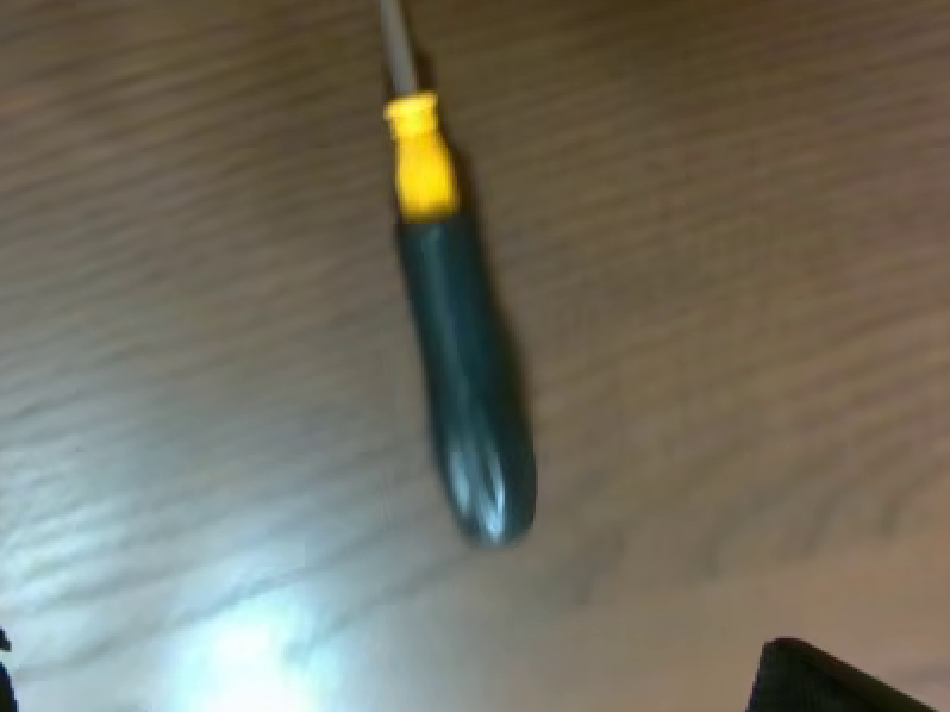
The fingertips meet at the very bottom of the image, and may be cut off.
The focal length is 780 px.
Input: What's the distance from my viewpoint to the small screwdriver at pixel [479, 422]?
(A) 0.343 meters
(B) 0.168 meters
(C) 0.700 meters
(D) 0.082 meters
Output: B
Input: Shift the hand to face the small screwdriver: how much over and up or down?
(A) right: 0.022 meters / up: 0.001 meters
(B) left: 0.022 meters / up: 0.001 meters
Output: A
